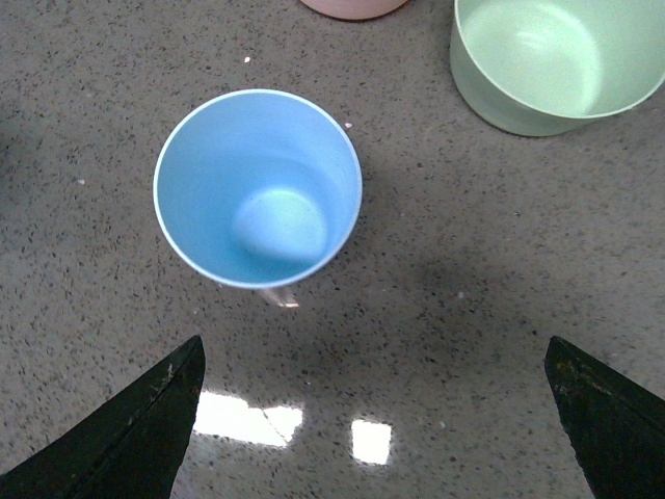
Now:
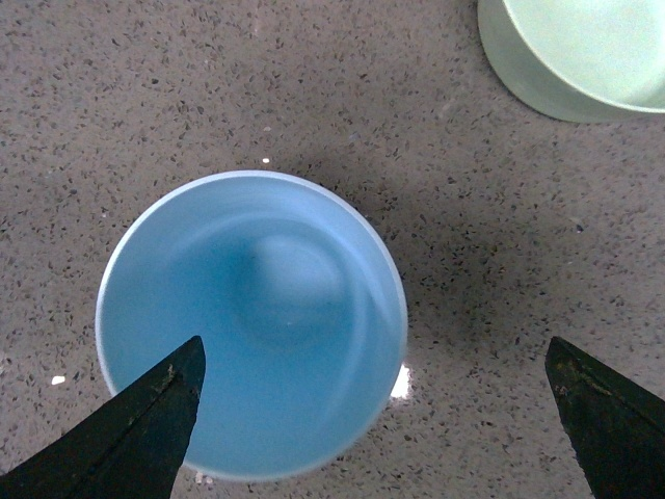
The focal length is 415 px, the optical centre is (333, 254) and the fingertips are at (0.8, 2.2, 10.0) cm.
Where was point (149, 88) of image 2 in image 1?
[203, 72]
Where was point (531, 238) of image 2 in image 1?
[478, 216]
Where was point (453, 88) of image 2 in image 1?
[428, 101]
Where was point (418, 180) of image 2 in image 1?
[394, 161]
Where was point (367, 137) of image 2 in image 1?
[359, 126]
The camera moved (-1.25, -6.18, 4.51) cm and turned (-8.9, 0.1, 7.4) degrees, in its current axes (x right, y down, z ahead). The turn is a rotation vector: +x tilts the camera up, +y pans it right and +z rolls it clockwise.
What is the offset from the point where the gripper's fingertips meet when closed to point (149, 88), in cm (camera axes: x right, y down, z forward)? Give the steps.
Match in image 1: (203, 72)
Lens distortion: small
With the camera's turn undone = (203, 72) rotated by (8.9, -0.1, -7.4) degrees = (163, 10)
Shift in y = 10 - 88 = -78 px
Pixels from centre = 10 - 254 = -244 px
Depth = (focal length * move down - pixels from centre * move ahead) / shift = (415 * (-6.18) - (-244) * 4.51) / (-78) = (-2564.7 - (-1100.44)) / (-78) = -1464.26 / (-78) = 18.8 cm
Right of the camera = (x - centre x) * depth / focal length = (149 - 333) * 18.8 / 415 = -8.3 cm
Down from the camera = (y - centre y) * depth / focal length = (88 - 254) * 18.8 / 415 = -7.5 cm
From the fingertips = (right, down, depth) - fingertips = (-8.3, -7.5, 18.8) - (0.8, 2.2, 10.0) = (-9.1, -9.7, 8.8) cm
Would the fingertips close on that exact spot? no
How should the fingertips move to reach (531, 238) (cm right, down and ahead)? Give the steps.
Match in image 1: (478, 216)
Lens distortion: small
With the camera's turn undone = (478, 216) rotated by (8.9, -0.1, -7.4) degrees = (471, 131)
Shift in y = 131 - 238 = -107 px
Pixels from centre = 131 - 254 = -123 px
Depth = (focal length * move down - pixels from centre * move ahead) / shift = (415 * (-6.18) - (-123) * 4.51) / (-107) = (-2564.7 - (-554.73)) / (-107) = -2009.97 / (-107) = 18.8 cm
Right of the camera = (x - centre x) * depth / focal length = (531 - 333) * 18.8 / 415 = 9.0 cm
Down from the camera = (y - centre y) * depth / focal length = (238 - 254) * 18.8 / 415 = -0.7 cm
From the fingertips = (right, down, depth) - fingertips = (9.0, -0.7, 18.8) - (0.8, 2.2, 10.0) = (8.2, -2.9, 8.8) cm
Would the fingertips close on that exact spot? no
